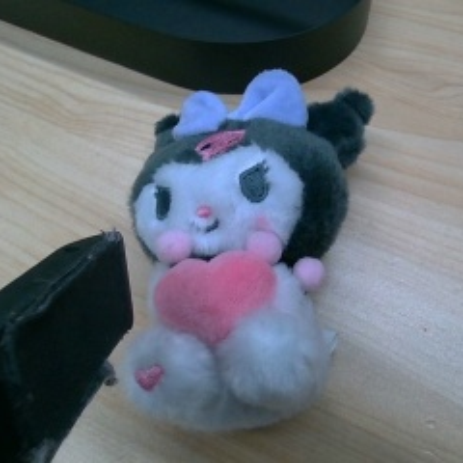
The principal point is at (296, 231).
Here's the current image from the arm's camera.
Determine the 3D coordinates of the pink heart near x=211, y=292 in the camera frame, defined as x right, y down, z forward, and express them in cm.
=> -2.1, 1.5, 10.5
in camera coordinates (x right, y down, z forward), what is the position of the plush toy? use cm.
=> -1.7, -0.9, 12.1
